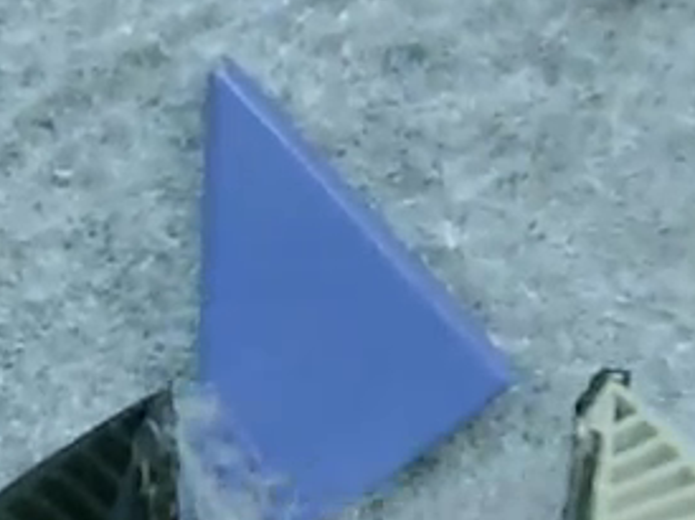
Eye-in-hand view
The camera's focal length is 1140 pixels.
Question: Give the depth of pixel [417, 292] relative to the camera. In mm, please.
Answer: 124 millimeters

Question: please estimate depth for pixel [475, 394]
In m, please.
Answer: 0.127 meters

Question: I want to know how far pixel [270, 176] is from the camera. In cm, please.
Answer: 12.2 centimeters

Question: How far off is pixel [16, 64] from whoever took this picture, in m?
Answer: 0.123 meters

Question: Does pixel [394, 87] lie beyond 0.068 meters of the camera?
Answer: Yes

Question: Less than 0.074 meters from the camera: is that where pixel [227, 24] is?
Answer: No

